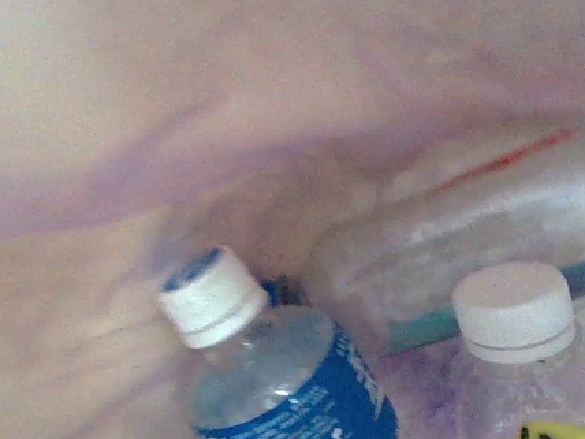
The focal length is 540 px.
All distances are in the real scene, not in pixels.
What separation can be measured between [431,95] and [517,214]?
0.065m

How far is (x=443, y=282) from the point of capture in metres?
0.250

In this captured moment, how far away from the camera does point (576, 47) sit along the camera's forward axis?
0.772ft

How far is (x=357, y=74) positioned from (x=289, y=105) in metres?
0.036

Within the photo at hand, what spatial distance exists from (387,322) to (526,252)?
0.068 m

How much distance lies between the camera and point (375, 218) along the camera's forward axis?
10.18 inches

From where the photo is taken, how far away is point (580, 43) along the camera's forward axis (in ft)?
0.771

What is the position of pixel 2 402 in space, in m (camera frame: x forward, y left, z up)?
(0.321, 0.186, -0.117)

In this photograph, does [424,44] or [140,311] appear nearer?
[424,44]

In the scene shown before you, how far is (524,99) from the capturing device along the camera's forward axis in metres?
0.241

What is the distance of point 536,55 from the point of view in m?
0.239

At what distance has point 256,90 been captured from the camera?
0.899 feet

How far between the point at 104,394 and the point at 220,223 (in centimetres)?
12.7

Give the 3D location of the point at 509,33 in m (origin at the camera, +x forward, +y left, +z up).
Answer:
(0.242, -0.092, 0.079)

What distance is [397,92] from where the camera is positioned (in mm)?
256
